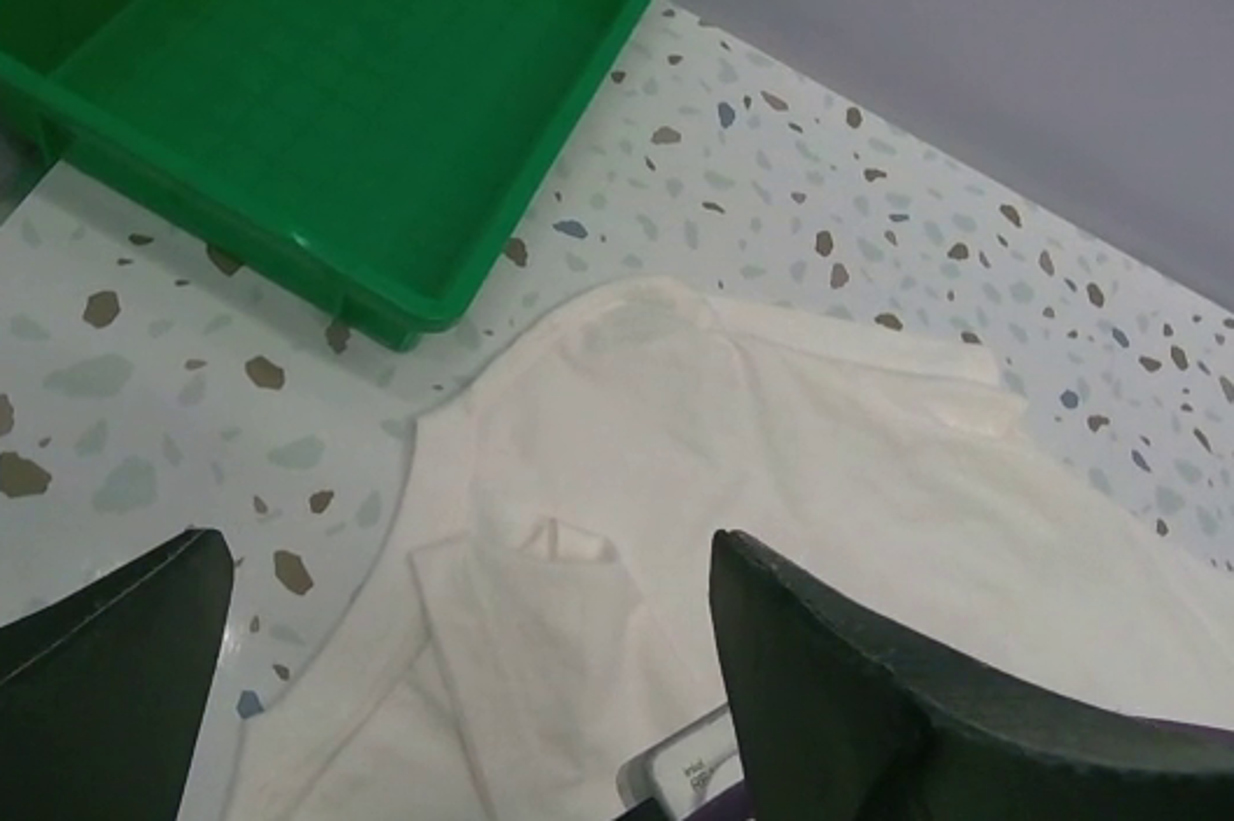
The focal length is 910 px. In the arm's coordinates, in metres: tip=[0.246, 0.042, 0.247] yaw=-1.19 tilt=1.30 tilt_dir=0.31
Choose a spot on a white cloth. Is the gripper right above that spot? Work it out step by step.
White cloth: at (421, 787)
Where the gripper would land: (318, 718)
Offset right in the picture ≈ 0.042 m
Offset up in the picture ≈ -0.024 m
Picture right, in the arm's axes = (cos(yaw), sin(yaw)) = (cos(-1.19), sin(-1.19)) = (0.372, -0.928)
Picture up, in the arm's axes = (-sin(yaw), cos(yaw)) = (0.928, 0.372)
Move = offset right * picture right + offset up * picture up = 0.042 * (0.372, -0.928) + (-0.024) * (0.928, 0.372) = (-0.007, -0.048) m
Goal = tip + move = (0.246, 0.042) + (-0.007, -0.048) = (0.239, -0.006) m
Length of the move = sqrt((-0.007)^2 + (-0.048)^2) = 0.049 m
Lined up (within 0.02 m)? 0.049 >= 0.02, so no
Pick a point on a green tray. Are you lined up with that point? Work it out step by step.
Green tray: at (327, 47)
Where the gripper would land: (318, 718)
Offset right in the picture ≈ -0.028 m
Offset up in the picture ≈ 0.349 m
Picture right, in the arm's axes = (cos(yaw), sin(yaw)) = (cos(-1.19), sin(-1.19)) = (0.372, -0.928)
Picture up, in the arm's axes = (-sin(yaw), cos(yaw)) = (0.928, 0.372)
Move = offset right * picture right + offset up * picture up = -0.028 * (0.372, -0.928) + 0.349 * (0.928, 0.372) = (0.313, 0.156) m
Goal = tip + move = (0.246, 0.042) + (0.313, 0.156) = (0.559, 0.198) m
Length of the move = sqrt(0.313^2 + 0.156^2) = 0.350 m
Lined up (within 0.02 m)? 0.350 >= 0.02, so no
